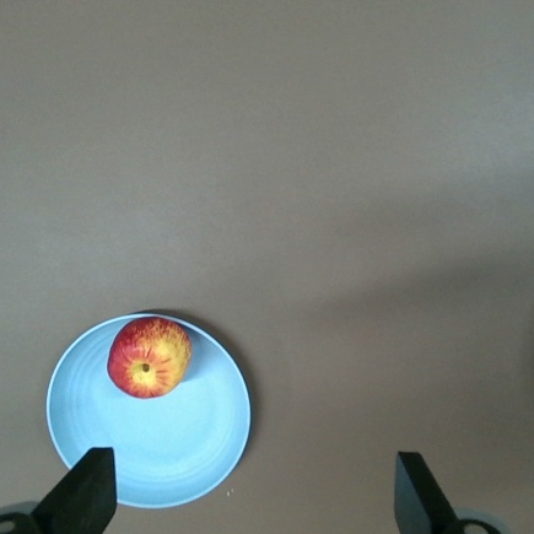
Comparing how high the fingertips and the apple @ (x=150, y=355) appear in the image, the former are lower.
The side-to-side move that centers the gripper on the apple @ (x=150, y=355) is 0.11 m left.
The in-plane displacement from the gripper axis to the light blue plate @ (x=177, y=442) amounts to 0.10 m left and 0.11 m down.
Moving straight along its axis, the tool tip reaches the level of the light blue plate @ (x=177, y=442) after 0.31 m.
